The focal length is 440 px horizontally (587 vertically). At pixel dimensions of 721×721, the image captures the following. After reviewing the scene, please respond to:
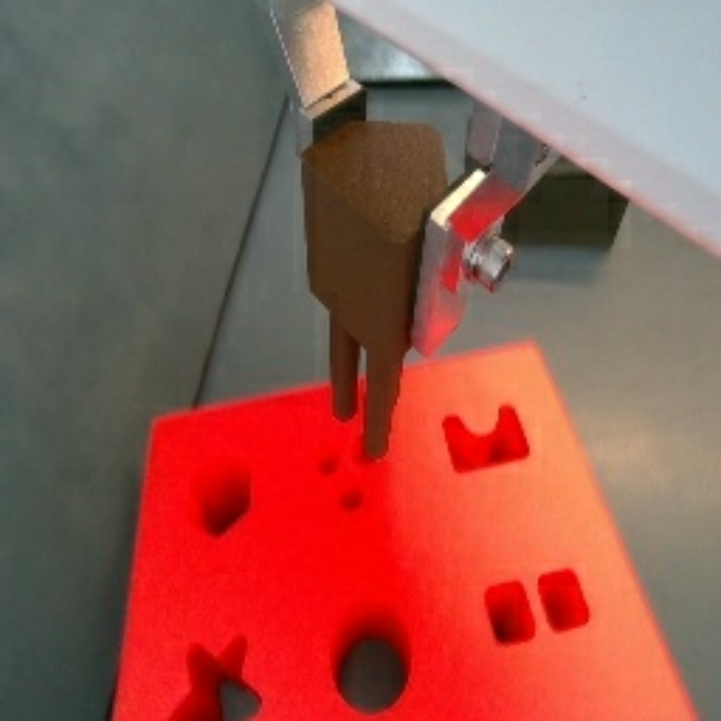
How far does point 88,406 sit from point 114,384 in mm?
19

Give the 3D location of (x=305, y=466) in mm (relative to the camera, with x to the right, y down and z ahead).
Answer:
(-25, 41, 235)

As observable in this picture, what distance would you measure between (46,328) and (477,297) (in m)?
0.30

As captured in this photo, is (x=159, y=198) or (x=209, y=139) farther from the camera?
(x=209, y=139)

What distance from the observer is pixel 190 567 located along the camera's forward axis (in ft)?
0.69

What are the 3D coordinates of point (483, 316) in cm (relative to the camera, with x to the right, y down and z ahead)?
(10.4, -2.8, 34.9)

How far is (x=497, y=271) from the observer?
0.335ft

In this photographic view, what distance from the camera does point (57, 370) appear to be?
0.827 feet

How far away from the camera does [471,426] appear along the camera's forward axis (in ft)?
0.79

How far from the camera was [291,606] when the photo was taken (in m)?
0.20

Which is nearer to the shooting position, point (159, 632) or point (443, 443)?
point (159, 632)

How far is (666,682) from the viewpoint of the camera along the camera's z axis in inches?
6.98

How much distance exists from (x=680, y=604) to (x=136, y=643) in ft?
0.91

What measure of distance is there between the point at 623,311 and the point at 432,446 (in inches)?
8.36

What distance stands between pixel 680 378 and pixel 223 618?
322mm

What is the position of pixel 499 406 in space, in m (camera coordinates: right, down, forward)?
(0.083, 0.018, 0.247)

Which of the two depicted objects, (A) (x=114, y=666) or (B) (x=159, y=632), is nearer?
(B) (x=159, y=632)

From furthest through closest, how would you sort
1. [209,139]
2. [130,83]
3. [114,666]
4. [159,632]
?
[209,139]
[130,83]
[114,666]
[159,632]

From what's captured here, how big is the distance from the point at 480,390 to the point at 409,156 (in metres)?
0.15

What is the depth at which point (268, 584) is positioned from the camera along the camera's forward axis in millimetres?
205

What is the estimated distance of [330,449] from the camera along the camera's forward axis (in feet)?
0.79

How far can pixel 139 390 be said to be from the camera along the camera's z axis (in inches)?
11.24

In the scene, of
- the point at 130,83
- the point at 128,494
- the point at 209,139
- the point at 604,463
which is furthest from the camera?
the point at 209,139
